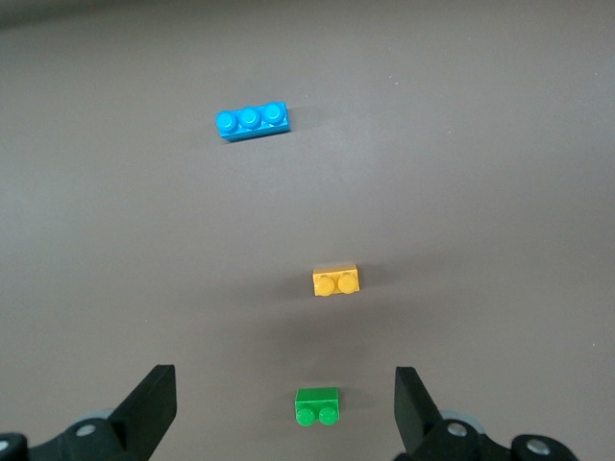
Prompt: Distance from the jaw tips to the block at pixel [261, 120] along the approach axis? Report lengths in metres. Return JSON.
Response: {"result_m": 0.353}

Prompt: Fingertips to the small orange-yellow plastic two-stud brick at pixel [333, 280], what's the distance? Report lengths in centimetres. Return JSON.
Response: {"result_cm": 35.1}

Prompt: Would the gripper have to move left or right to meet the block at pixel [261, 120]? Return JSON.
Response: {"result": "left"}

